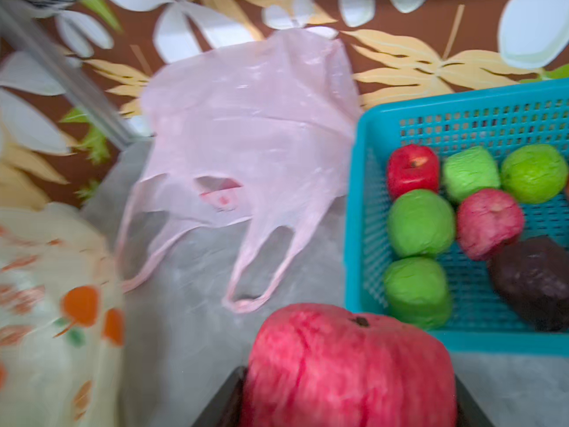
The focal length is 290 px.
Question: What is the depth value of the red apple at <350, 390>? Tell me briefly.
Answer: 6.1 cm, roughly.

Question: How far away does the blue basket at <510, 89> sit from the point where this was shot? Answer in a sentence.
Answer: I'd estimate 28.8 cm.

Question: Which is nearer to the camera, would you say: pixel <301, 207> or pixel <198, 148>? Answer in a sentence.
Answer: The closer one is pixel <301, 207>.

